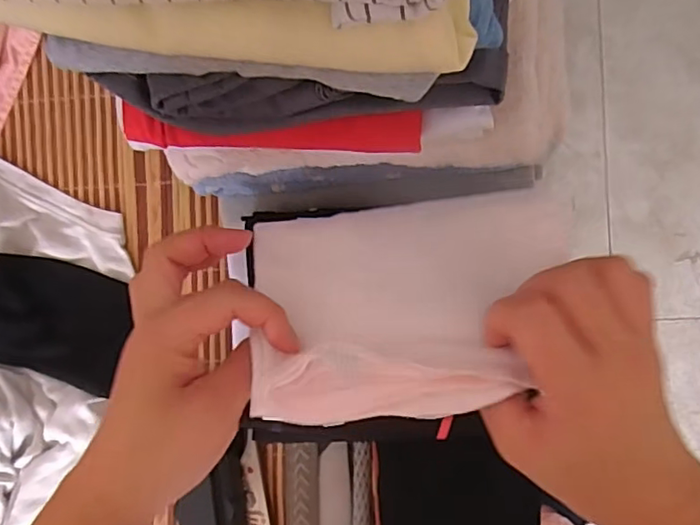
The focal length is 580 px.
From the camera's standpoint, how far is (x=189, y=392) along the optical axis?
24.9 centimetres

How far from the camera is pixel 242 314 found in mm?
261

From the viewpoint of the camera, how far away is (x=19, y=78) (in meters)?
0.482

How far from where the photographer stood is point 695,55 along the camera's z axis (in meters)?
0.924

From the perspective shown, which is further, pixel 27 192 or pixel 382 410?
pixel 27 192

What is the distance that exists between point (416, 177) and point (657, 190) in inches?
25.82

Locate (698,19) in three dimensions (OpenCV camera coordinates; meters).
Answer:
(0.557, -0.388, 0.919)

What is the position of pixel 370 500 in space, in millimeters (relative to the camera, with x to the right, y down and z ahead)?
(17, 193, 468)

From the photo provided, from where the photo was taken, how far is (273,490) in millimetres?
472

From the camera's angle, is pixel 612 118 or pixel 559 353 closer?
pixel 559 353

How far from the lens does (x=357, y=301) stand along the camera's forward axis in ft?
0.862

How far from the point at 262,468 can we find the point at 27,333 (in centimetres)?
22.1

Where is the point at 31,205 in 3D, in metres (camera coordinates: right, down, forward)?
(-0.267, -0.048, 0.483)

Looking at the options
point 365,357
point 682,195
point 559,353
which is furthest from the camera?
point 682,195

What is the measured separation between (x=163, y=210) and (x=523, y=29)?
30.8cm

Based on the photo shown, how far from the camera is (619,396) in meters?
0.219

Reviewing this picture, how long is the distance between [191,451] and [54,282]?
293 millimetres

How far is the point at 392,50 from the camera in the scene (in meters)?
0.187

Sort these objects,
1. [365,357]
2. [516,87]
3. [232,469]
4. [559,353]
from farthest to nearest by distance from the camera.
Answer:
[232,469], [516,87], [365,357], [559,353]

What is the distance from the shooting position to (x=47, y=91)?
0.485 meters

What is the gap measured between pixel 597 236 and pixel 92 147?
74.3cm

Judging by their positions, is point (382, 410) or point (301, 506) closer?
point (382, 410)

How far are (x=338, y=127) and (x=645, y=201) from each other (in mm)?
770
